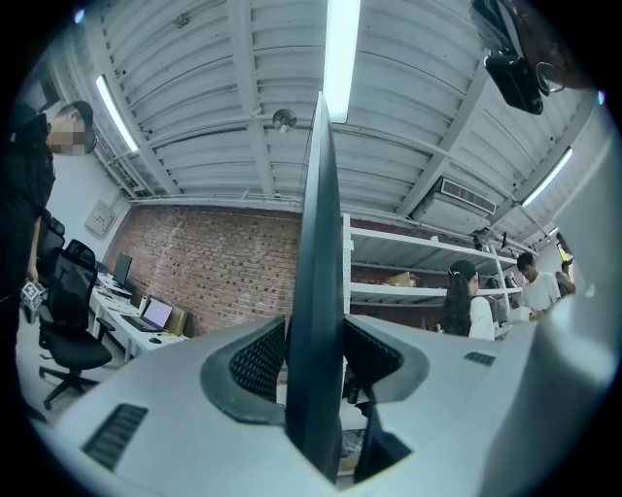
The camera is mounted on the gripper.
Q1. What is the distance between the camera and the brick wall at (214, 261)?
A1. 63.3 in

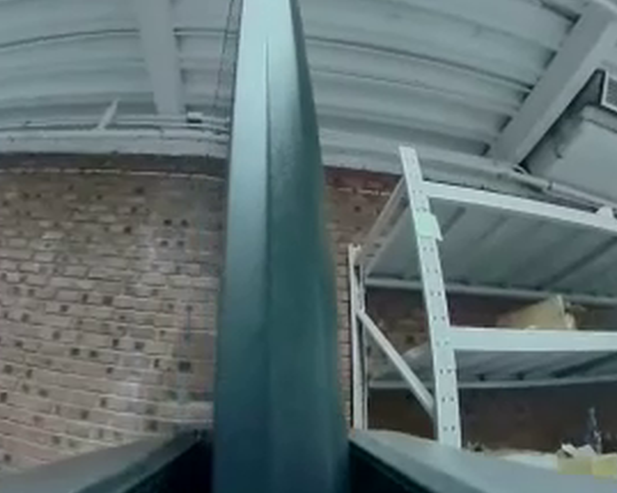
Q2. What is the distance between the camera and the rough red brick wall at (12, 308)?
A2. 47.2 in

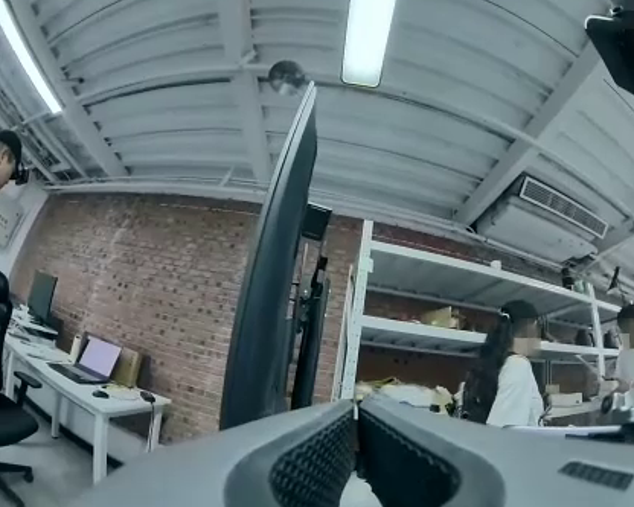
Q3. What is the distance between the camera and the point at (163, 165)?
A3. 97.5 in

